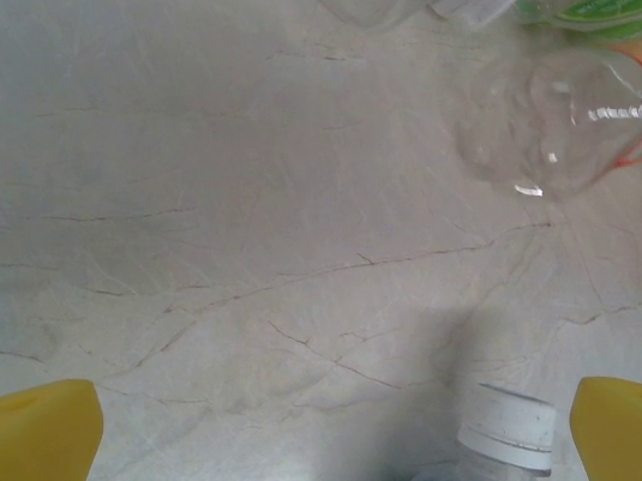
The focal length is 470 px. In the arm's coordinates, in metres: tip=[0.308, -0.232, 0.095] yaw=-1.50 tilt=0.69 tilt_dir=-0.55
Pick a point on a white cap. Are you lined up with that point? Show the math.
White cap: at (508, 427)
Where the gripper would land if lowered vertically: (238, 347)
Gap right in the picture ≈ 0.079 m
Gap up in the picture ≈ -0.026 m
Picture right, in the arm's axes = (cos(yaw), sin(yaw)) = (cos(-1.50), sin(-1.50)) = (0.071, -0.997)
Picture up, in the arm's axes = (-sin(yaw), cos(yaw)) = (0.997, 0.071)
Move = gap right × picture right + gap up × picture up = 0.079 × (0.071, -0.997) + (-0.026) × (0.997, 0.071) = (-0.020, -0.081) m
New position = tip + move = (0.308, -0.232) + (-0.020, -0.081) = (0.288, -0.313) m
Distance to move = √((-0.020)² + (-0.081)²) = 0.083 m
Lined up (within 0.02 m)? 0.083 ≥ 0.02, so no
